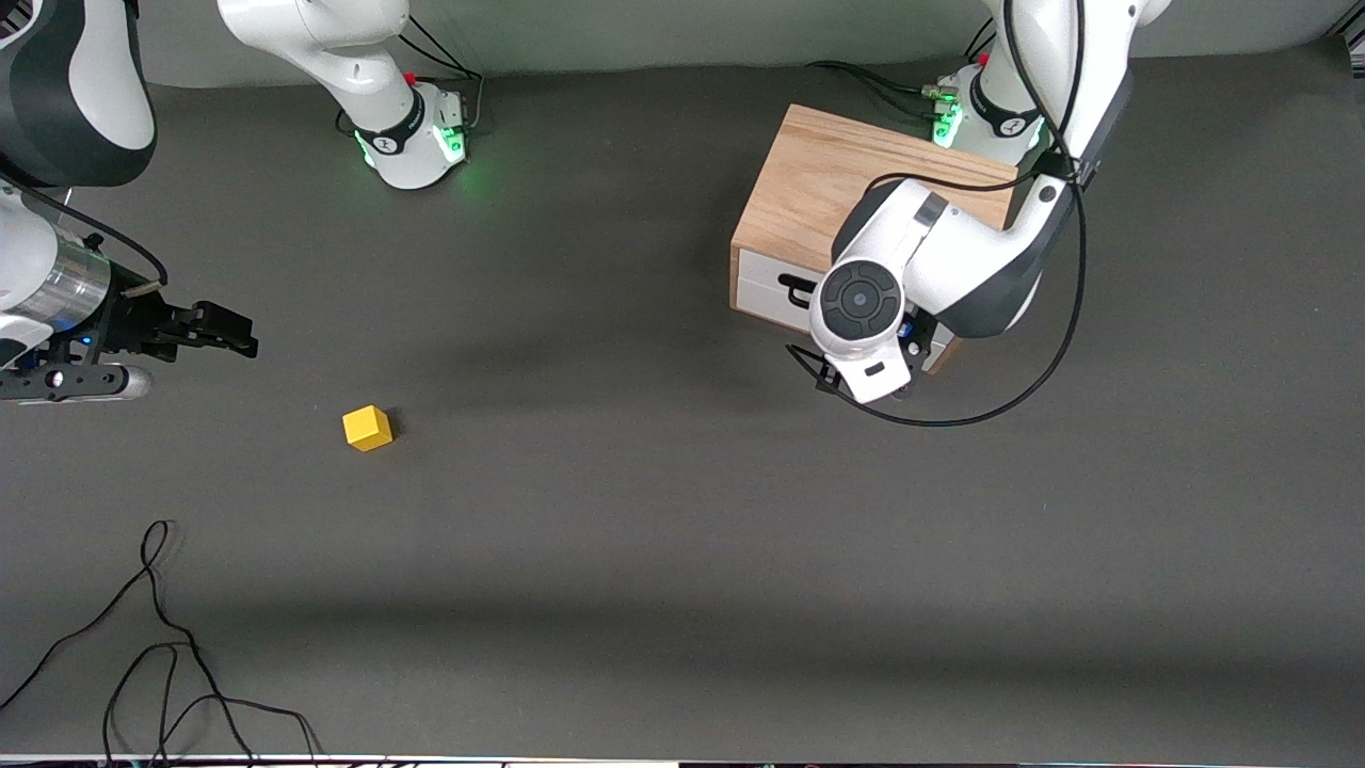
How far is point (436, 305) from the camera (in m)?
1.18
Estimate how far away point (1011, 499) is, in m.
1.03
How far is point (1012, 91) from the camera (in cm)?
106.6
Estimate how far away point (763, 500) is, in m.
1.04
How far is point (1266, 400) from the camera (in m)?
1.06
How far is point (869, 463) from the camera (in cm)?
105.6
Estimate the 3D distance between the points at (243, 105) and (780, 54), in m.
1.04
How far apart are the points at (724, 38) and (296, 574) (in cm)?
115.4
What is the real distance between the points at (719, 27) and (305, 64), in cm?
68.7
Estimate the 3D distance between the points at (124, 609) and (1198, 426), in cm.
162.7
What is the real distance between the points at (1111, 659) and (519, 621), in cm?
81.8
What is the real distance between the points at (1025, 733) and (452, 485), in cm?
87.6
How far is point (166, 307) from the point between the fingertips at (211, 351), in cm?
11.5
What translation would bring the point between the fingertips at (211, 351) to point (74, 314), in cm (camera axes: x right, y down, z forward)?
1.7, -2.1, -18.8
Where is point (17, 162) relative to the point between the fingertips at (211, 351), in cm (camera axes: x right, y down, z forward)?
5.0, -11.7, -27.0
